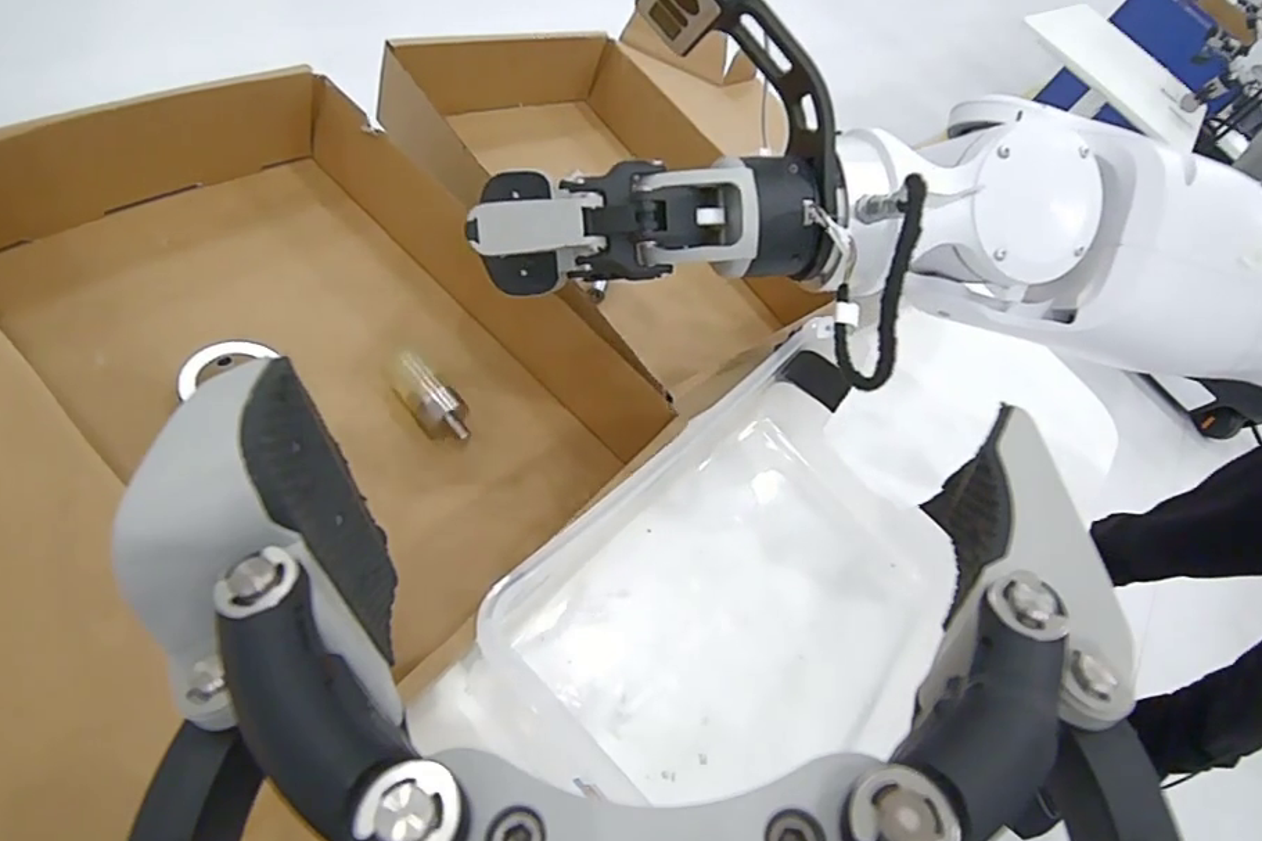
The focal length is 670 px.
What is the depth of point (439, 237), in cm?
42.4
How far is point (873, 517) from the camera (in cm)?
47.1
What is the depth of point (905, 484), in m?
0.505
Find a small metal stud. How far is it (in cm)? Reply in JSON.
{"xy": [425, 391], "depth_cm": 36.4}
